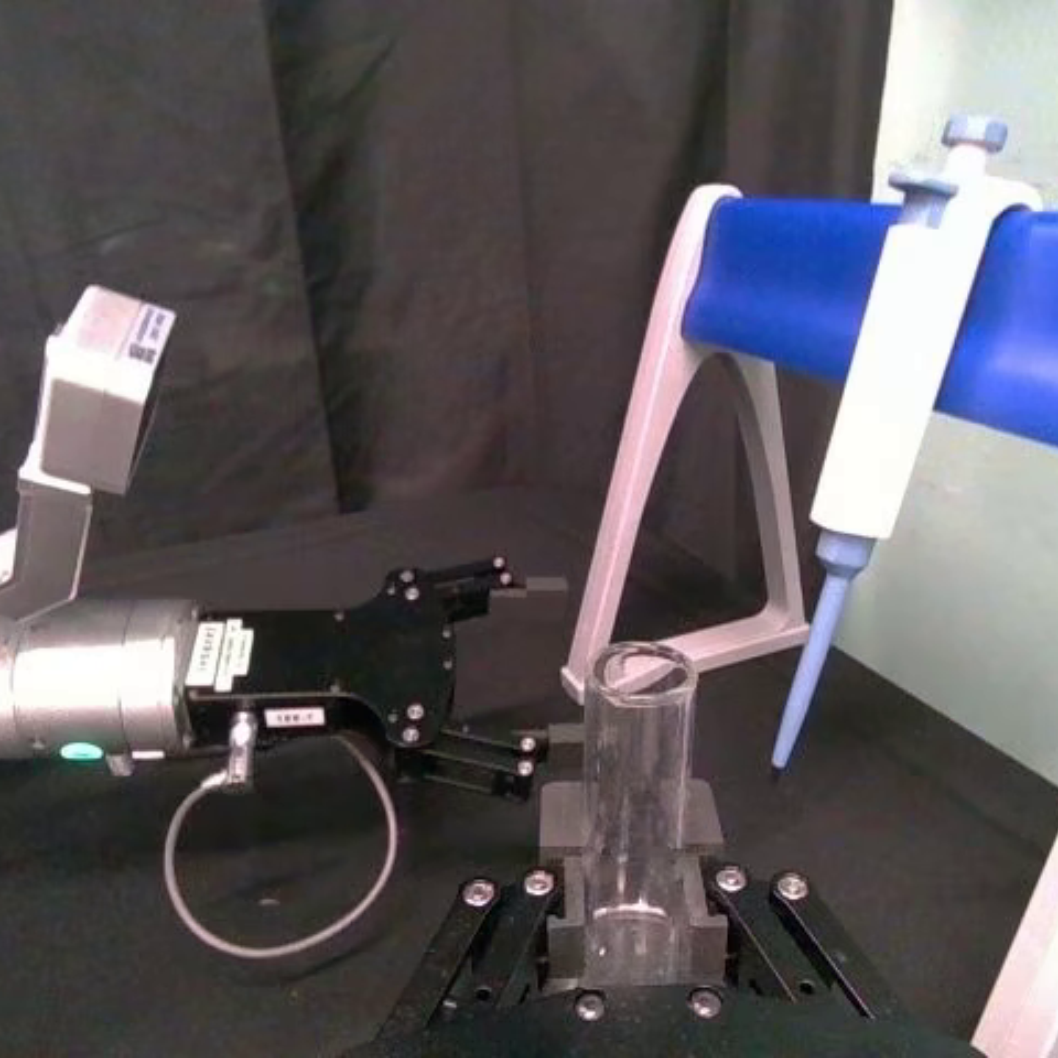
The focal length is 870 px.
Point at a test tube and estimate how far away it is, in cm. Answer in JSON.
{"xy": [638, 682], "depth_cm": 13.8}
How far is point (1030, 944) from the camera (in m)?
0.259
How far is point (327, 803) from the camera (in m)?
0.417
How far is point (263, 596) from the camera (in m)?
0.630
